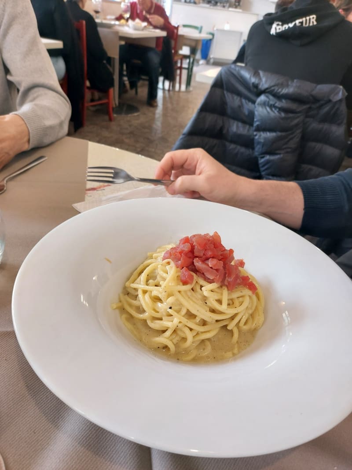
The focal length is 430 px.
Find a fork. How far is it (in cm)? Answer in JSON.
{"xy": [118, 175], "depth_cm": 64.5}
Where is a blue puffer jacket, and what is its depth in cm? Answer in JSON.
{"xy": [269, 125], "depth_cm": 98.7}
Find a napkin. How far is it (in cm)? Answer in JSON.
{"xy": [124, 197], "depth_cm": 63.5}
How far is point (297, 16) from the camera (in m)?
1.013
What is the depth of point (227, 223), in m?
0.573
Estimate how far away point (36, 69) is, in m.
0.793
